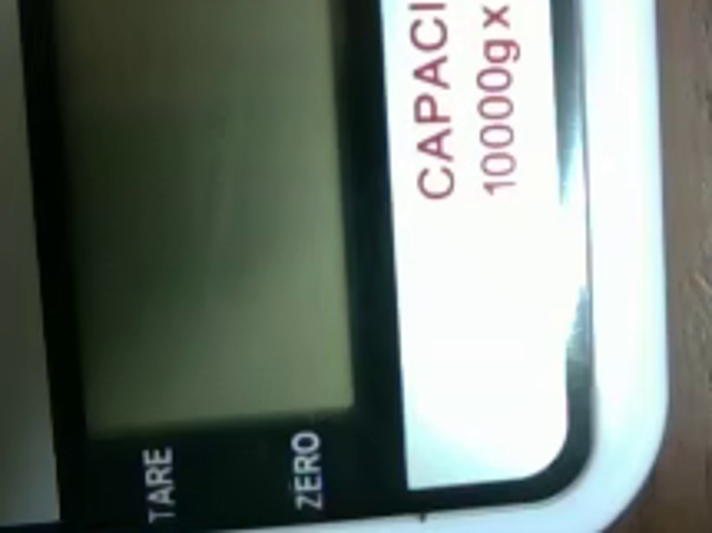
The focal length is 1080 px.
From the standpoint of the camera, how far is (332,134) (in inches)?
3.08

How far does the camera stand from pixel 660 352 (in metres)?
0.08

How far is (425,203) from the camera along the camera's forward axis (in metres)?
0.08

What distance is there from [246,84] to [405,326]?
21mm

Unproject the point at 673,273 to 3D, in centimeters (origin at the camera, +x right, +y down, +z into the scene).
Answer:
(2.8, 0.1, 9.4)

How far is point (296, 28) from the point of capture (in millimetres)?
78

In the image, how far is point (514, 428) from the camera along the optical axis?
0.264ft

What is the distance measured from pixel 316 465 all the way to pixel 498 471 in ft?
0.04

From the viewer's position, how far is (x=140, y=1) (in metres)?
0.08

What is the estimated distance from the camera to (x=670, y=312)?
94 millimetres

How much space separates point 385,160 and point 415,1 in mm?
12

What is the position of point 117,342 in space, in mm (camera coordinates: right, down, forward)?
(-17, 5, 78)

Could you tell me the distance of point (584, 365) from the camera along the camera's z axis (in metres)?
0.08

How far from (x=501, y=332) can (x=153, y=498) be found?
28 mm

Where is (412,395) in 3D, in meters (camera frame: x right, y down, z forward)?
(0.004, 0.010, 0.080)

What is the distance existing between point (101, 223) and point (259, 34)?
0.057 ft

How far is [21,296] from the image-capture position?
77mm
